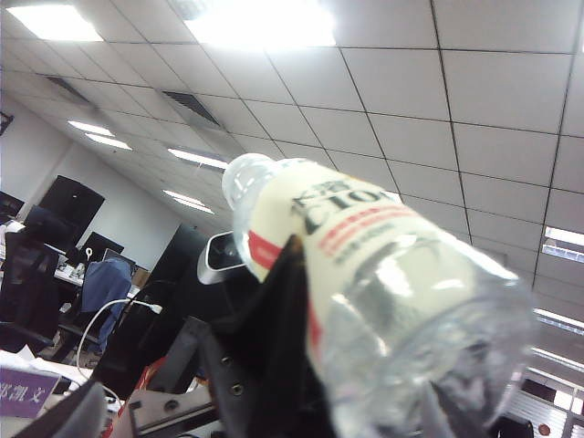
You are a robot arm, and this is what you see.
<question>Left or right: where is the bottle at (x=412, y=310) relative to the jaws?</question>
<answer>Right</answer>
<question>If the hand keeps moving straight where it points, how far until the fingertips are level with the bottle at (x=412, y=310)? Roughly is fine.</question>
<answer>0.01 metres</answer>
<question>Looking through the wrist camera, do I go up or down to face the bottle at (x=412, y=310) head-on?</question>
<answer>Up</answer>
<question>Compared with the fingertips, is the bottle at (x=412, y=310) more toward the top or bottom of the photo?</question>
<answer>Top</answer>
